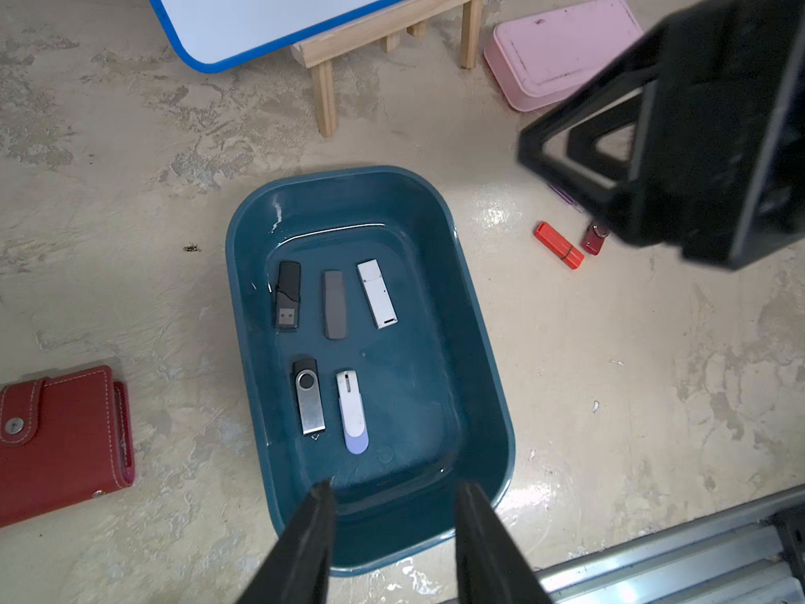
Does pointing the jaws straight at the shallow teal plastic storage box located at (335, 219) require an upward or a downward shift in the gripper camera image?
Up.
left or right to line up w/ the shallow teal plastic storage box located at (335, 219)?
Left.
Where's the red wallet located at (27, 449) relative to the claw, left or right?
Left.
Robot self-check: advance 20 cm in gripper direction; still short of the red wallet located at (27, 449)? (yes/no)
No.
Project the fingertip-to-shallow teal plastic storage box located at (335, 219) vector onto the approach axis: how long is it? Answer in cm.
23.6 cm.
